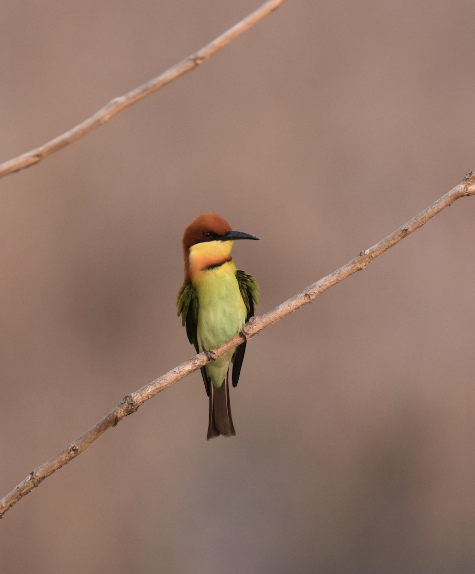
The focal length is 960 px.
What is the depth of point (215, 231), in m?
0.73
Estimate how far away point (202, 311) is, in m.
0.76
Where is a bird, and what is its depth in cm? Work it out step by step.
Pixel: (216, 307)
Edges: (209, 213), (223, 435)
Size in the image = sqrt((223 - 209)^2 + (435 - 213)^2) = 222 px
Actual size: about 17.5 cm
Distance = focal length * actual size / size in the image = 960 * 17.5 / 222 = 75.7 cm
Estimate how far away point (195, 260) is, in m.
0.75
